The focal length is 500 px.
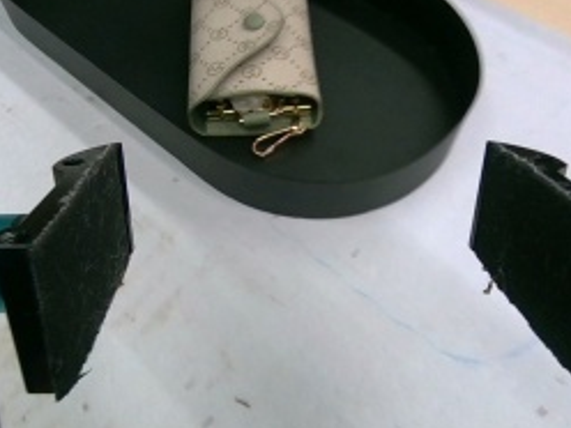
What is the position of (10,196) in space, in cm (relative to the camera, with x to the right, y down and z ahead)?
(-12.5, -0.8, 22.1)

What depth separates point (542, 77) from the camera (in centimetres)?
27.0

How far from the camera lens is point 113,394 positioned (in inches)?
7.10

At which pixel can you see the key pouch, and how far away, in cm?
(252,47), 22.7 cm

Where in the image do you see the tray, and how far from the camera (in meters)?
(420,171), 0.214 meters

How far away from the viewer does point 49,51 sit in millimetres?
258

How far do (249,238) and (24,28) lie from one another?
0.177 metres

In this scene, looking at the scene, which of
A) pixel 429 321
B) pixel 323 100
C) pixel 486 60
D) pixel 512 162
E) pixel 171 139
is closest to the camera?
pixel 512 162

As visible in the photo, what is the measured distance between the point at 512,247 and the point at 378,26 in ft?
0.699

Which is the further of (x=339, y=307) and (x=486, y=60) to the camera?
(x=486, y=60)

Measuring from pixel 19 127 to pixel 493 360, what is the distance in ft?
0.780

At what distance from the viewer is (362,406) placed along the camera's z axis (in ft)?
0.597

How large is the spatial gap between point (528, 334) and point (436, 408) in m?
0.048

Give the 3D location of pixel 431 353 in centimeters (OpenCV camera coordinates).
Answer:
(5.5, 5.3, 19.3)

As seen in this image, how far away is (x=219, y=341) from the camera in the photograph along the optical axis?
19.2 cm

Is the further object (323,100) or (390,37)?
(390,37)

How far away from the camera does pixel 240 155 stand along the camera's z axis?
0.771 ft

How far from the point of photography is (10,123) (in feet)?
0.799

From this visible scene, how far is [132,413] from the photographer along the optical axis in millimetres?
177
